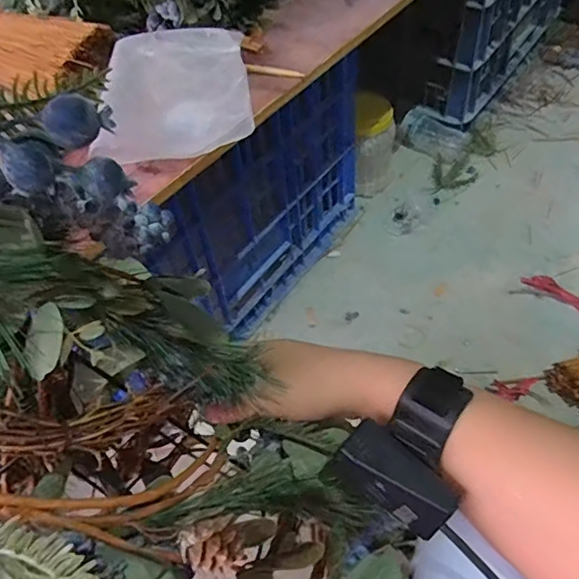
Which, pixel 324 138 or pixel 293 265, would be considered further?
pixel 293 265

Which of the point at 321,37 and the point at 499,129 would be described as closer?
the point at 321,37

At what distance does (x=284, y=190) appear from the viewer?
841 millimetres

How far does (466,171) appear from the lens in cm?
117.4

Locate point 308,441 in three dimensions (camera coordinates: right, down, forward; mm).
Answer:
(13, 102, 352)

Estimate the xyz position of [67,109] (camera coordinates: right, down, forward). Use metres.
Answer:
(-0.068, -0.055, 0.160)

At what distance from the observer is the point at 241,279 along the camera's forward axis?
849 millimetres

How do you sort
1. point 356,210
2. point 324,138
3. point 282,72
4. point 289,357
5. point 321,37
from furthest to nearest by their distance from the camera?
point 356,210 → point 324,138 → point 321,37 → point 282,72 → point 289,357

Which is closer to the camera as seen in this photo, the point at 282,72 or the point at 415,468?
the point at 415,468

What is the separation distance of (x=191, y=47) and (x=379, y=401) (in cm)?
44.3

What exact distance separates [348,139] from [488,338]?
0.426 metres

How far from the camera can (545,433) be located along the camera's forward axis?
29.9cm

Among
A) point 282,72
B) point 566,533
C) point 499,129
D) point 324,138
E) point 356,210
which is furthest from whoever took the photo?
point 499,129

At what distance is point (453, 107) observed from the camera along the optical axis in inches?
48.29

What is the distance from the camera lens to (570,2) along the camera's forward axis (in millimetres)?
1715

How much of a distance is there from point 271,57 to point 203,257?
0.876ft

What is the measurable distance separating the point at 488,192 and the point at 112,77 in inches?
32.97

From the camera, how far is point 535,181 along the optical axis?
1153 mm

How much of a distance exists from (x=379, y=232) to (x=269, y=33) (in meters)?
0.490

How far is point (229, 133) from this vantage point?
487 millimetres

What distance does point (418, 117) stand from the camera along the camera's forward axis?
121.0cm

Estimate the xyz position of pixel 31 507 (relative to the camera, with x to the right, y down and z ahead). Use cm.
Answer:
(-10.7, 9.1, 21.9)

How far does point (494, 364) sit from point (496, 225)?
336 mm
